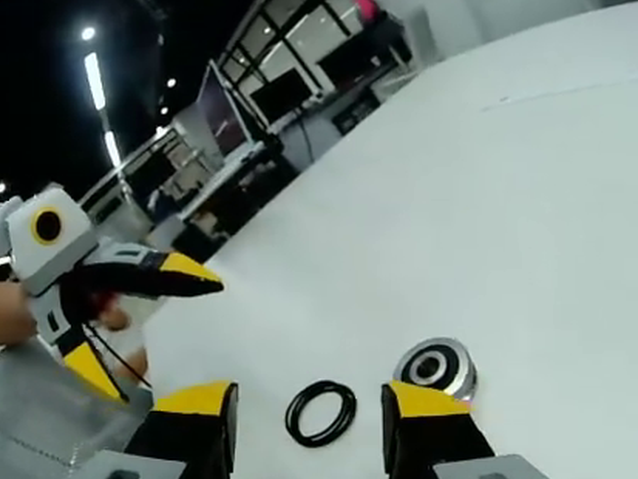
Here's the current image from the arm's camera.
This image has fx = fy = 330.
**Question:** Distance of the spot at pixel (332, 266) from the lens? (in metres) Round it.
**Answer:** Depth: 0.32m.

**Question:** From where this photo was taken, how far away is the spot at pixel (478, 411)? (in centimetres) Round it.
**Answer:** Somewhere near 13cm.

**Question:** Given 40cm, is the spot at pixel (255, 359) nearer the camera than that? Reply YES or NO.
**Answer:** YES

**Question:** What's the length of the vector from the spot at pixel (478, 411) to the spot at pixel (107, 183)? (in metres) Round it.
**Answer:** Around 4.72m, point to point.

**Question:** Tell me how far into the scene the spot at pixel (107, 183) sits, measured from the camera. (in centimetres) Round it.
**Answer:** Approximately 372cm.

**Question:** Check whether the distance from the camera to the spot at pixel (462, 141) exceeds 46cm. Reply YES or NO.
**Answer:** NO

